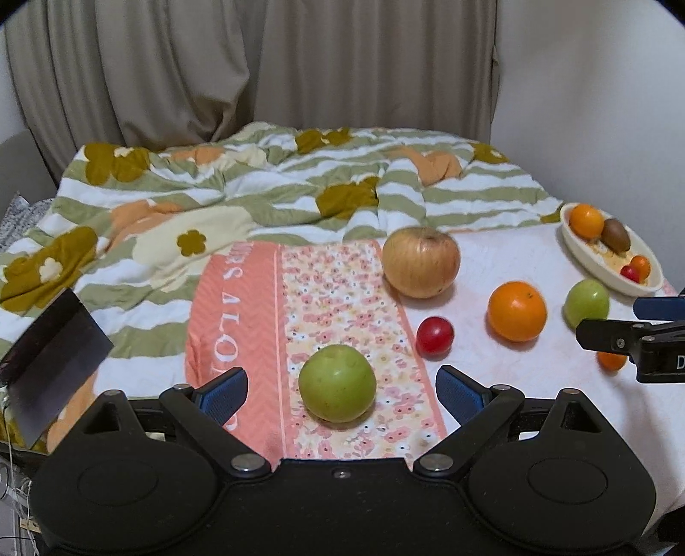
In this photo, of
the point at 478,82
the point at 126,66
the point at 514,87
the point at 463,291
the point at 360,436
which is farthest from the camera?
the point at 478,82

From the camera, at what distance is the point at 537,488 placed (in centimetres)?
4.6

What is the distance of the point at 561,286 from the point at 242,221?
61.8cm

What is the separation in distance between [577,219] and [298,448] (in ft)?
1.53

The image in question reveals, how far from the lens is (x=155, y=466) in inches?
2.09

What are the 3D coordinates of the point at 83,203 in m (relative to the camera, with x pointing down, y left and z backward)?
(-0.281, 0.764, -0.681)

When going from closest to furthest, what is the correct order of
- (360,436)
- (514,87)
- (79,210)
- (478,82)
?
1. (360,436)
2. (79,210)
3. (514,87)
4. (478,82)

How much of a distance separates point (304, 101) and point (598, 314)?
4.428 ft

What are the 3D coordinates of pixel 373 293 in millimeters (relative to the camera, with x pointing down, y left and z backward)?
(-5, -29, -302)

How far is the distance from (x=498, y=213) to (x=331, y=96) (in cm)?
91.4

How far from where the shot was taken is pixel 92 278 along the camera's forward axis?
56.7 cm

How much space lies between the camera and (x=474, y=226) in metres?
0.69

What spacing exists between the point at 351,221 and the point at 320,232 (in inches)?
2.97

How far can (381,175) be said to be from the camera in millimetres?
832

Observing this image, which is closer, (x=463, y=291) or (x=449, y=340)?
(x=449, y=340)

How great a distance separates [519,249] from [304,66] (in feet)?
3.94

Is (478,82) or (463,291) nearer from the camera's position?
(463,291)

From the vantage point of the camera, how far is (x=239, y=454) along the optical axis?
65 mm

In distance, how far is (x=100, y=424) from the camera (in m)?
0.07

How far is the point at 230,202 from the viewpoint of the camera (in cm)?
74.2

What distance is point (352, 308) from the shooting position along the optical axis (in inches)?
11.44

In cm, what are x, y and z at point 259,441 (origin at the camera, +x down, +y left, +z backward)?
(10.0, 5.8, -20.3)
